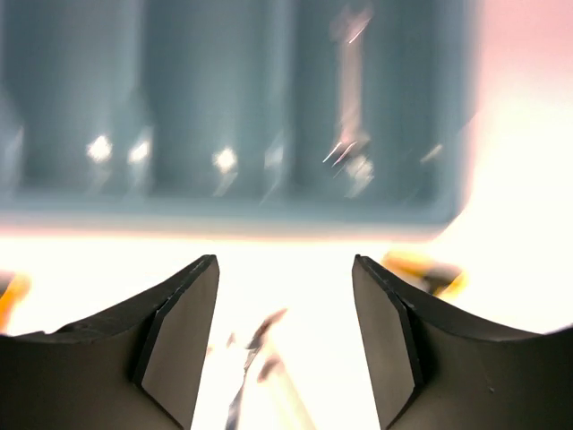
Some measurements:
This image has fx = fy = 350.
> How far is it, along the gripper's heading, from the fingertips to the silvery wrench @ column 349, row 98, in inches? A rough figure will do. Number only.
8
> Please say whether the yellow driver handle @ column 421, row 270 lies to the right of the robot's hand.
Yes
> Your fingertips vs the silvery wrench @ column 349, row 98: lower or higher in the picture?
Lower
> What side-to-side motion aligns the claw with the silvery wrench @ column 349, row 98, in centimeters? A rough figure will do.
right by 6
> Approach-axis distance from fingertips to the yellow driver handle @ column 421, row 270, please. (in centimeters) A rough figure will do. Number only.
10
